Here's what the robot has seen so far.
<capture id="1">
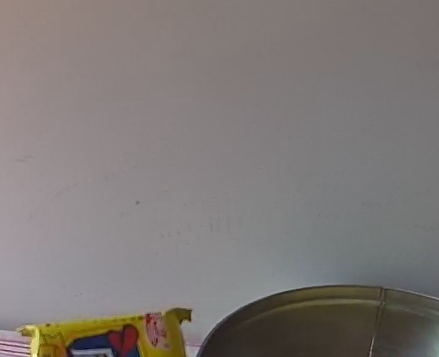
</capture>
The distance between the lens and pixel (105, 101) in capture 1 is 33.4 cm.
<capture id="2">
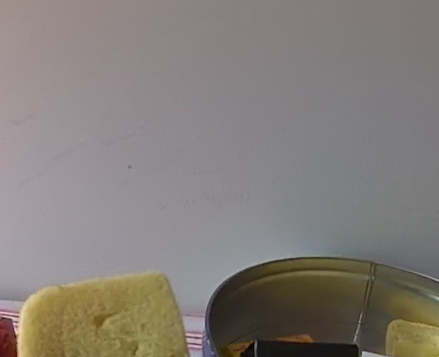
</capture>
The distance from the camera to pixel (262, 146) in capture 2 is 33.0 cm.
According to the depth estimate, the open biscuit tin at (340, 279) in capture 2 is 32.1 cm from the camera.
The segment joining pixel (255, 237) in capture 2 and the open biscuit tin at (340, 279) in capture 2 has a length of 8.5 cm.
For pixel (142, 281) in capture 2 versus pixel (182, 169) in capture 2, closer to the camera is pixel (142, 281) in capture 2.
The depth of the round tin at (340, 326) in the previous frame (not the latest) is 29.0 cm.
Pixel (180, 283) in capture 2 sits 34.5 cm from the camera.
